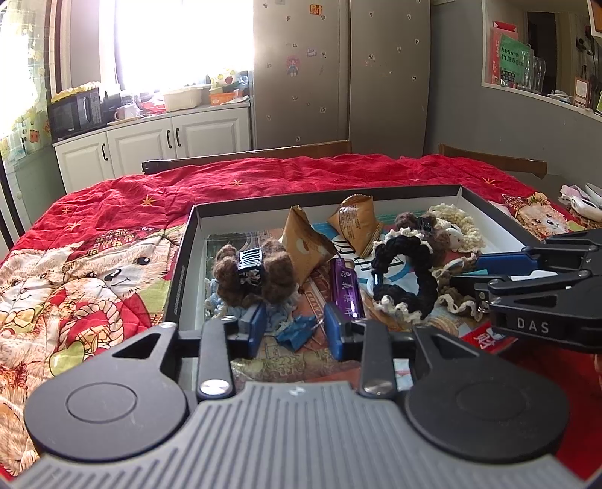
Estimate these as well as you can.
To reach the black scrunchie, does the shallow black box located at (181,263) need to go left or right, judging by the image?
Answer: right
In the photo, does the shallow black box located at (181,263) lie right or left of the purple tube?
Answer: left
Is the dark blue binder clip over 2.9 cm across? (Y/N)
Answer: N
Which way, left or right, should the black scrunchie be dragged across the image to reach the dark blue binder clip?
Answer: left
